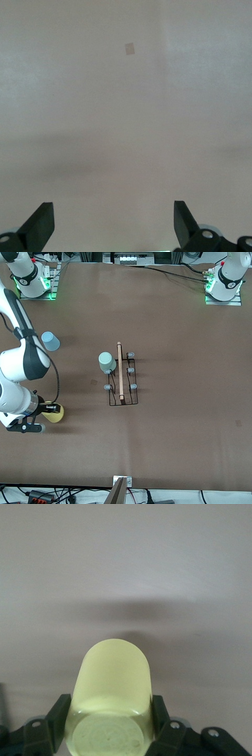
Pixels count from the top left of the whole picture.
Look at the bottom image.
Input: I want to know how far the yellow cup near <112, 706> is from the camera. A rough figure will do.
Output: Approximately 11 cm.
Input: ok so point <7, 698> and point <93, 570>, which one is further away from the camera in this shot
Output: Point <7, 698>.
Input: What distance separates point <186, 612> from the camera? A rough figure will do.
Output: Approximately 28 cm.
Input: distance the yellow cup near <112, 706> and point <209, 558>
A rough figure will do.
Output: Approximately 24 cm.
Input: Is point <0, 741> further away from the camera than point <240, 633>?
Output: No.
